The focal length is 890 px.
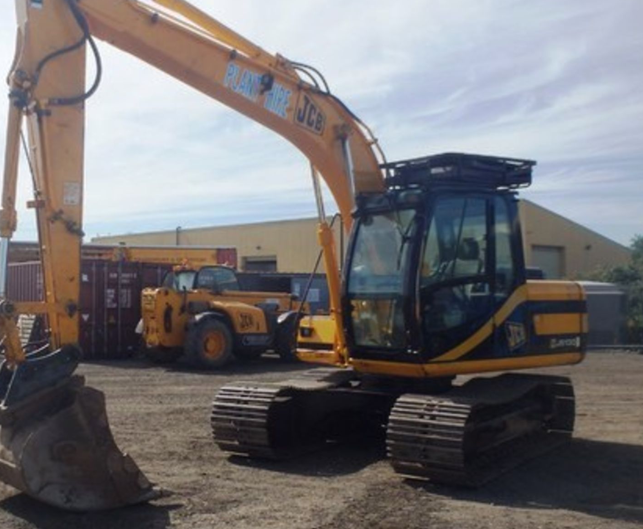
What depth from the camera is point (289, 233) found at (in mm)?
45929

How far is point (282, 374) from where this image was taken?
17.2 metres

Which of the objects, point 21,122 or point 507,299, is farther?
point 507,299

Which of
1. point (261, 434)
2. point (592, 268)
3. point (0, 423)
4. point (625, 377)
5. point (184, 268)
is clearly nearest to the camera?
point (0, 423)

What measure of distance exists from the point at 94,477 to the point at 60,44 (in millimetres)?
3494

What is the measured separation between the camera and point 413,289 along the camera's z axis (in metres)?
8.20

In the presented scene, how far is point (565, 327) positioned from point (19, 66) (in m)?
6.18

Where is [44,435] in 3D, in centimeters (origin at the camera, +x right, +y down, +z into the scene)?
(-201, 124, 641)

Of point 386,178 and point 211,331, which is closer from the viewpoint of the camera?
point 386,178

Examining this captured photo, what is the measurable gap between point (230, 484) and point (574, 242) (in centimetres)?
3400

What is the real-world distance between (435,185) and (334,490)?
3.03m

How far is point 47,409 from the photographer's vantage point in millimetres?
6658

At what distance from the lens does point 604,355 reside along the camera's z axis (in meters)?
23.5

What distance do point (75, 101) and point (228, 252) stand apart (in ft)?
78.7

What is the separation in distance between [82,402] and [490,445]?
12.4ft

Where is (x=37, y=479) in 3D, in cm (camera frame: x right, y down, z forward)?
(-204, 154, 635)

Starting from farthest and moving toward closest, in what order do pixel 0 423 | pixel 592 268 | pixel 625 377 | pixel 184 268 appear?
pixel 592 268 → pixel 184 268 → pixel 625 377 → pixel 0 423

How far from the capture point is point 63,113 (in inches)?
282

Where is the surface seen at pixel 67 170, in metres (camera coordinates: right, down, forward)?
(-2.06, -0.76, 7.15)

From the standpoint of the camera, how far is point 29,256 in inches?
1063

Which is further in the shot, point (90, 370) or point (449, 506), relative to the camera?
point (90, 370)

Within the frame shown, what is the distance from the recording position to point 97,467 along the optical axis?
6659 millimetres

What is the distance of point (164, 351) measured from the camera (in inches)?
752
